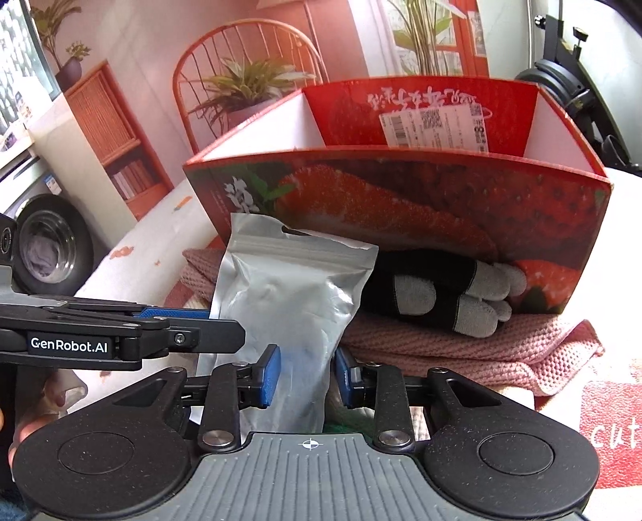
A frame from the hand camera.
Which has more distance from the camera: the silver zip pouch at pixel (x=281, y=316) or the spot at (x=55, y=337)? The silver zip pouch at pixel (x=281, y=316).
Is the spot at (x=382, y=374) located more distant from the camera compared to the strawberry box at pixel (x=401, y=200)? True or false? False.
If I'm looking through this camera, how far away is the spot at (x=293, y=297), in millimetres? 151 millimetres.
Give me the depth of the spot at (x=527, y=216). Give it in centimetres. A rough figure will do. 12 centimetres.
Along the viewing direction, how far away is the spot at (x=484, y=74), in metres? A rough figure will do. 0.62 metres.
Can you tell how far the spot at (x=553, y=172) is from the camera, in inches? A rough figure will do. 4 inches.
